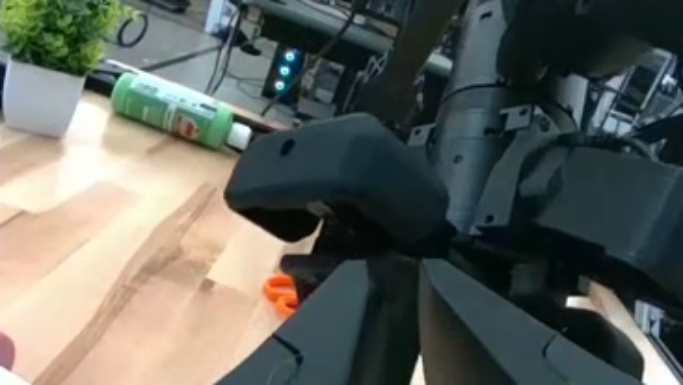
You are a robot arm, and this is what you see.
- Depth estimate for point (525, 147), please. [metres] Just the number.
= 0.215
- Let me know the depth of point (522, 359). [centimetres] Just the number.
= 6.9
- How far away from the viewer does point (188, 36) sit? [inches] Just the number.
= 177.6
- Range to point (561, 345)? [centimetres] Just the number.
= 7.2
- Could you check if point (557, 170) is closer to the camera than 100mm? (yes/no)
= no
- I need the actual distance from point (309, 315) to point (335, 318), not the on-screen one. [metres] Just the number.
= 0.004
